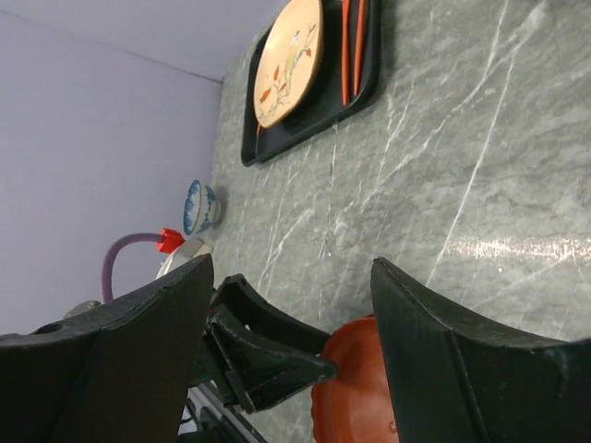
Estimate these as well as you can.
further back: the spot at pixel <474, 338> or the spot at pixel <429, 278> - The spot at pixel <429, 278>
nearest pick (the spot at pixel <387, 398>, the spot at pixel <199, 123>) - The spot at pixel <387, 398>
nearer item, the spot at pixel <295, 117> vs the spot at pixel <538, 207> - The spot at pixel <538, 207>
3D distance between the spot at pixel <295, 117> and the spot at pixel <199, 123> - 0.46 metres
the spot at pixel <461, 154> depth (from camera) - 0.29 metres
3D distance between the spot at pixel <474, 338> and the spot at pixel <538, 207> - 0.21 metres
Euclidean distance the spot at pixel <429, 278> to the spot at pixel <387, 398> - 0.11 metres
